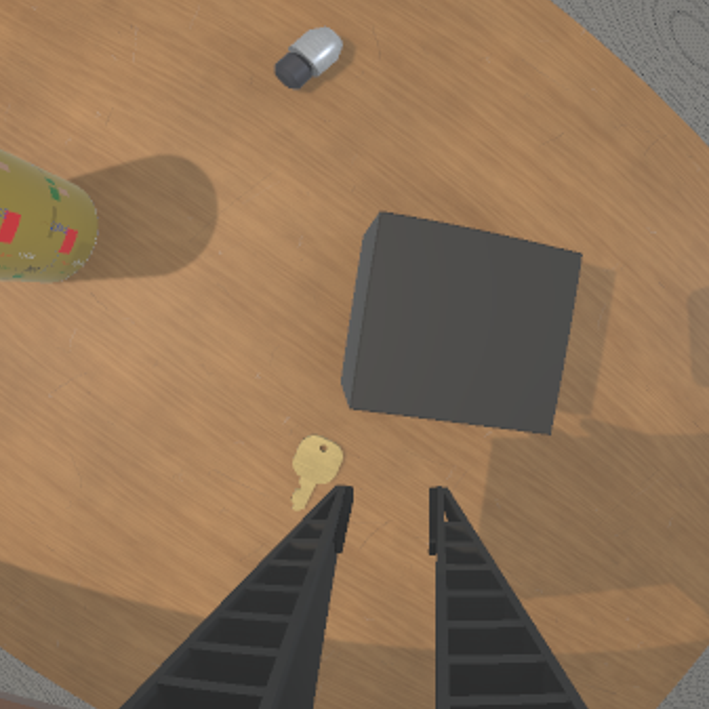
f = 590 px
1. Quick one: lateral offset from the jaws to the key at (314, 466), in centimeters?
5.0 left
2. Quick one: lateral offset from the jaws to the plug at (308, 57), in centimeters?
5.0 left
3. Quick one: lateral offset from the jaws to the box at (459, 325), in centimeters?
2.0 right
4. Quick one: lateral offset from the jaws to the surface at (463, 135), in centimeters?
2.5 right
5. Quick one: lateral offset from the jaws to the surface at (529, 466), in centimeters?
6.4 right
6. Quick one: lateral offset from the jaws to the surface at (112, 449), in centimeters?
15.8 left
